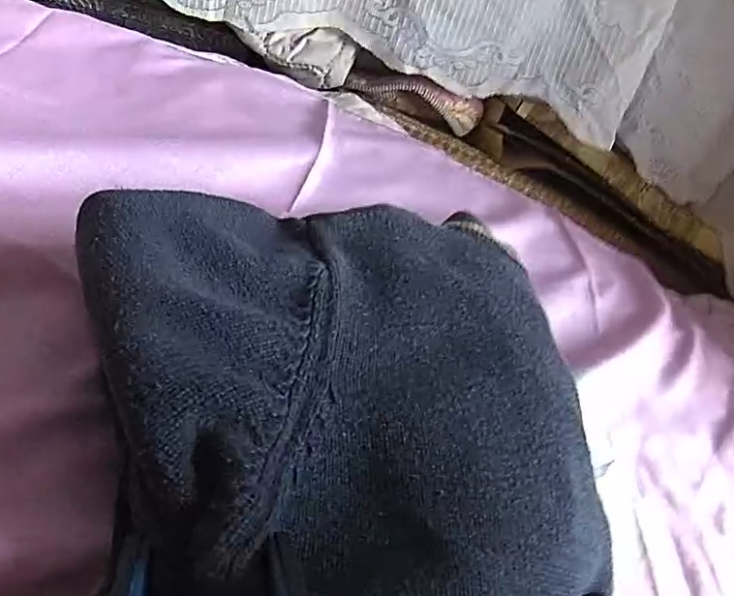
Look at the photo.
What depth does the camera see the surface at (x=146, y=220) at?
164 millimeters
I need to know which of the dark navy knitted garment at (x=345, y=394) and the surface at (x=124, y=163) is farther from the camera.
the surface at (x=124, y=163)
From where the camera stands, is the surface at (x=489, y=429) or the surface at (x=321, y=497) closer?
the surface at (x=321, y=497)
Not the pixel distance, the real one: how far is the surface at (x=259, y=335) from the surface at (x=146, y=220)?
52 millimeters
